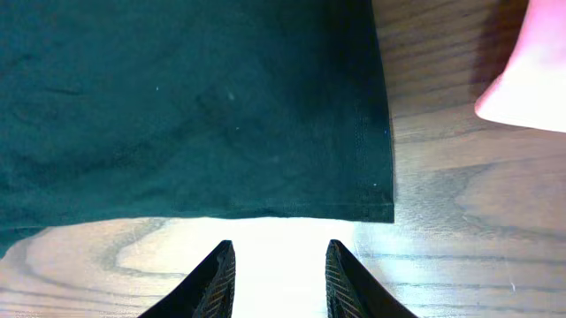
As a diptych made by cutting this image in two, which panel omits the part of the black fabric near (x=193, y=109), right or left?
Answer: right
Were the photo reflected across its vertical midline, where would the pink garment near (x=522, y=101) end up, right or left?
Answer: left
